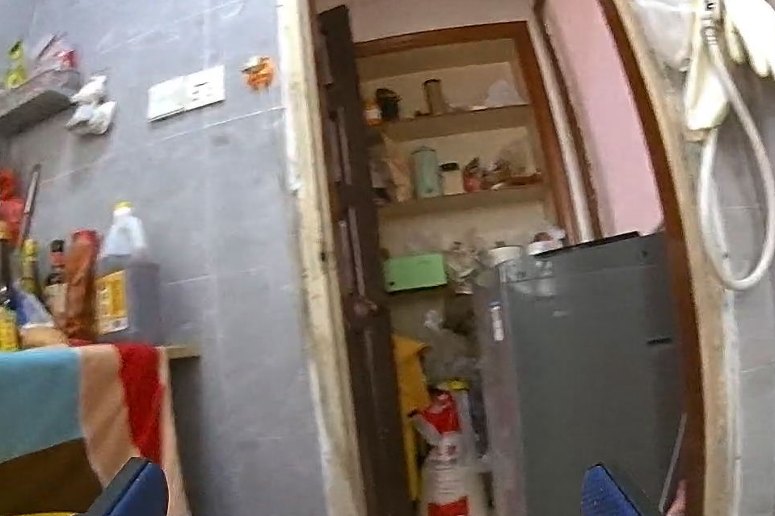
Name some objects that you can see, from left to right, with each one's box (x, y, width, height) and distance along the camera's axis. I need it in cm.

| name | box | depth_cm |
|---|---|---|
| dark glass bottle | [19, 238, 25, 62] | 82.2 |
| dark glass bottle | [43, 239, 23, 86] | 83.0 |
| clear plastic jug | [95, 202, 66, 142] | 69.2 |
| green box | [384, 253, 64, 39] | 190.2 |

